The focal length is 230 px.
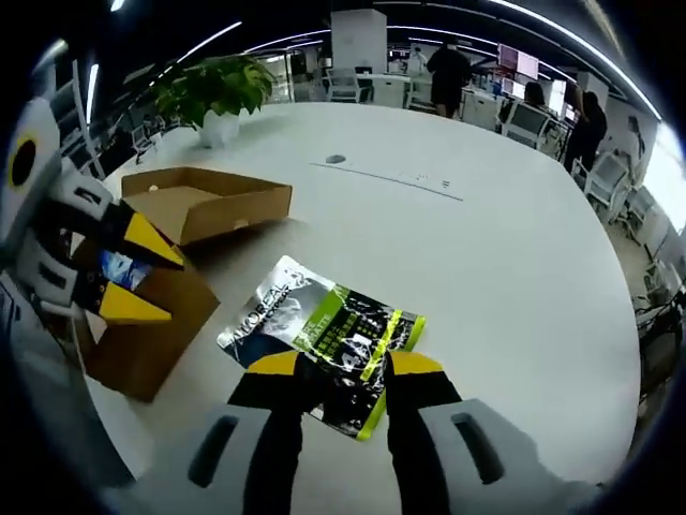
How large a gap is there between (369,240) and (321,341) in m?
0.13

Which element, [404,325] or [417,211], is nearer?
[404,325]

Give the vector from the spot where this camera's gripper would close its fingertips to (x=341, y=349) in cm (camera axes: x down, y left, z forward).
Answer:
(2.5, 1.3, 5.1)

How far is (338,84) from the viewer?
2.60m

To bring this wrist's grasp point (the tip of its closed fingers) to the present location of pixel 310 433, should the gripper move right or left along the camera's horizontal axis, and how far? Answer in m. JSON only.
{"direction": "left", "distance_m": 0.037}

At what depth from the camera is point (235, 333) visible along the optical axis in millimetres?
191

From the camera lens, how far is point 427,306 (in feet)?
0.67

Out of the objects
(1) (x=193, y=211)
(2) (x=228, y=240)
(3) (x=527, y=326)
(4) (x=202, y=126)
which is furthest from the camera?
(4) (x=202, y=126)

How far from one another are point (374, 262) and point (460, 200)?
19.4 centimetres

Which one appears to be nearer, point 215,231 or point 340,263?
point 215,231

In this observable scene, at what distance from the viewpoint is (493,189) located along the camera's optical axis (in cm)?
34.4

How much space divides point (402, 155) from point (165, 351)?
1.646 ft

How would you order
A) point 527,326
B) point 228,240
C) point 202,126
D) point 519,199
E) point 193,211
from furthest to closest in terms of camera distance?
1. point 202,126
2. point 519,199
3. point 228,240
4. point 527,326
5. point 193,211

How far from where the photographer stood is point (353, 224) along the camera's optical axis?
0.932 feet

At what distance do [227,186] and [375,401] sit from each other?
13.73 inches

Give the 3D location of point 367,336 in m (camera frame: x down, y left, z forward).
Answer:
(0.071, -0.020, 0.185)

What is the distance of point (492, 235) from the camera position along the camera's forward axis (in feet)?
0.86

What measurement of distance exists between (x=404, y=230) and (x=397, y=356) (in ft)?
0.66

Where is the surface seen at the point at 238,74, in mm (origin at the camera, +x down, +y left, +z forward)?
(-485, 285, 418)

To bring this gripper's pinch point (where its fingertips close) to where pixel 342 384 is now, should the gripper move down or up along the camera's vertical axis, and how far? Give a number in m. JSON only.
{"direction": "down", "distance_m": 0.049}

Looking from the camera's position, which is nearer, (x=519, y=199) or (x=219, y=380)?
(x=219, y=380)

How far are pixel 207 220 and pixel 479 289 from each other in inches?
10.77

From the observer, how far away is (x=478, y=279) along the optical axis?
8.57 inches

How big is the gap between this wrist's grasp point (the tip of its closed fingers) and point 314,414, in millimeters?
79

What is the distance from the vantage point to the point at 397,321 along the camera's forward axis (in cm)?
19.2

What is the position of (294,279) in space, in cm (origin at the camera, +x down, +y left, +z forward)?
(2.7, 5.2, 23.1)

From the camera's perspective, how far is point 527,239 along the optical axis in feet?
0.83
